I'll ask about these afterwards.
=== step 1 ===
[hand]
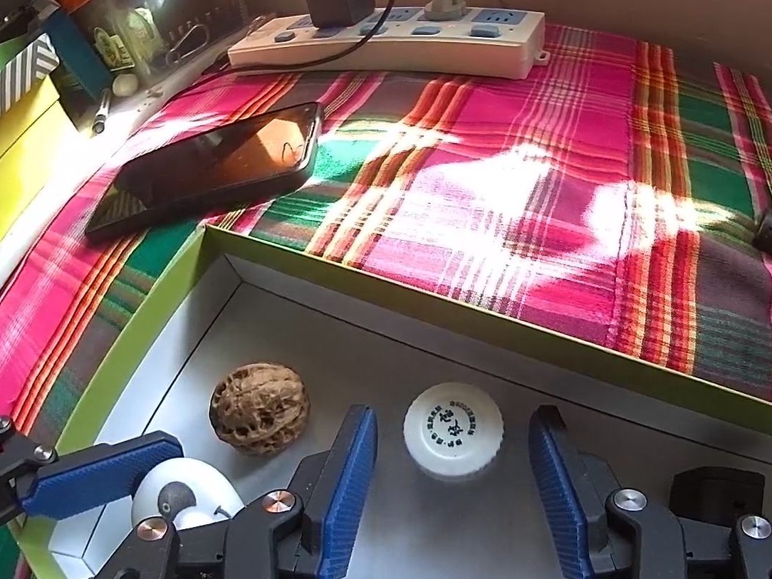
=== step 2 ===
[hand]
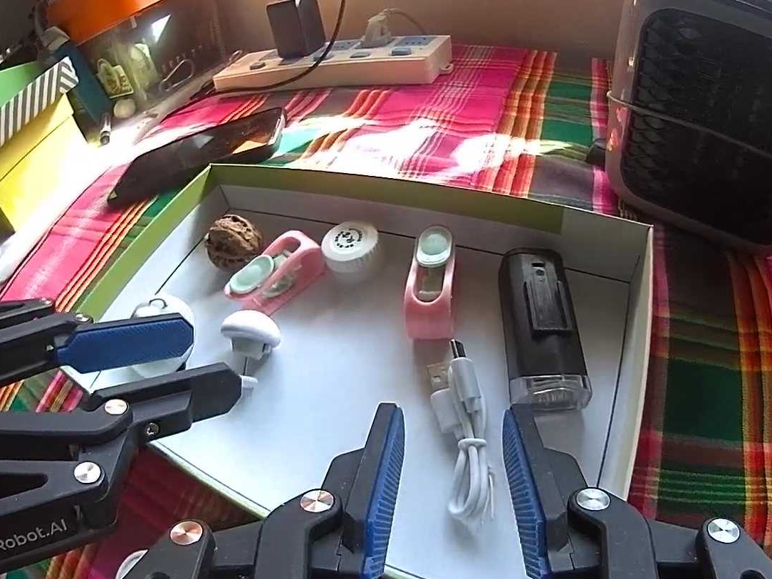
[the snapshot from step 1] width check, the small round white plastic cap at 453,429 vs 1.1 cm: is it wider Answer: yes
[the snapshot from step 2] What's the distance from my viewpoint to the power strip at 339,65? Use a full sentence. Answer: The camera sees the power strip at 339,65 at a depth of 34.6 cm.
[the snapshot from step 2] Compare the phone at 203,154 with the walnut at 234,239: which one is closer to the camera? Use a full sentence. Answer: Comparing the phone at 203,154 and the walnut at 234,239, the smaller distance from the camera belongs to the walnut.
